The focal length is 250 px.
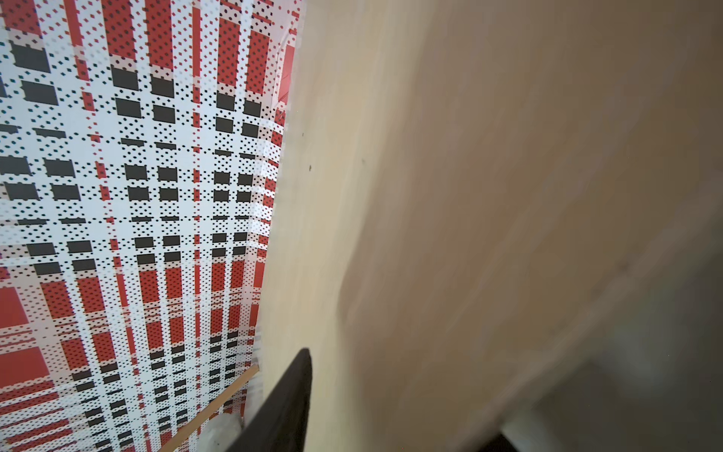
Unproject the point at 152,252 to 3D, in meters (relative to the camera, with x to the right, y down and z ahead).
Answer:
(-0.342, 0.046, 0.408)

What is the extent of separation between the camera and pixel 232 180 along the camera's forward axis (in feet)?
1.358

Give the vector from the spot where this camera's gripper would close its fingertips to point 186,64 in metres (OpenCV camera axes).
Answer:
(-0.221, -0.232, 0.217)

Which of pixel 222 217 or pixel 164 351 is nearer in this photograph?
pixel 222 217

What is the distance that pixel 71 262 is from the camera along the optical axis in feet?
1.170

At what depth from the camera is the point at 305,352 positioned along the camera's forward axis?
94mm

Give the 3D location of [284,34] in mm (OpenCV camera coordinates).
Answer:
(-107, -233, 336)

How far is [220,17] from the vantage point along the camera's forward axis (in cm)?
30.1

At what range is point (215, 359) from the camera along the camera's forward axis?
1.938 feet

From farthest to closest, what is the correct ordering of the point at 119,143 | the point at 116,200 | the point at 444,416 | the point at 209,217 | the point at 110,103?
the point at 209,217, the point at 116,200, the point at 119,143, the point at 110,103, the point at 444,416

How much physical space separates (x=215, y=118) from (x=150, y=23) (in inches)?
4.22

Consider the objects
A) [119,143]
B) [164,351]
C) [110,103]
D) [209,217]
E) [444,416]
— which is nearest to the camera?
[444,416]

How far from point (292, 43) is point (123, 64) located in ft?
0.642

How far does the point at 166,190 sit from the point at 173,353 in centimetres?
34.8

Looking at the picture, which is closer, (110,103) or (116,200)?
(110,103)

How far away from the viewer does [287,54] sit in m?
0.357

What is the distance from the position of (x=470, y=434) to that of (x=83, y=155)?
0.461 metres

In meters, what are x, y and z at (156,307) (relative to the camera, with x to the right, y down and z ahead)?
(-0.375, 0.143, 0.455)

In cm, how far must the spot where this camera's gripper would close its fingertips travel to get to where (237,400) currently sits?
80.2

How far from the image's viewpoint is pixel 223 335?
56.8cm

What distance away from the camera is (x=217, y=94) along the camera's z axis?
1.124ft

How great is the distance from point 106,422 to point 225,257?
1.360 feet

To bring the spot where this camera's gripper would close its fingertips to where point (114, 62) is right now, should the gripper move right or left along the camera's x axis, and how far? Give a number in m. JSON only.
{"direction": "left", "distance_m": 0.281}

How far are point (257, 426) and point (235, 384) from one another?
0.480 meters

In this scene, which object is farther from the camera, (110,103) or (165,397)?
(165,397)

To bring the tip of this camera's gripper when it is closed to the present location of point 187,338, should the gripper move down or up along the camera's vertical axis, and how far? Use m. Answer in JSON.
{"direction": "down", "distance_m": 0.173}

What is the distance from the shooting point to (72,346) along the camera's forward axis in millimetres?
412
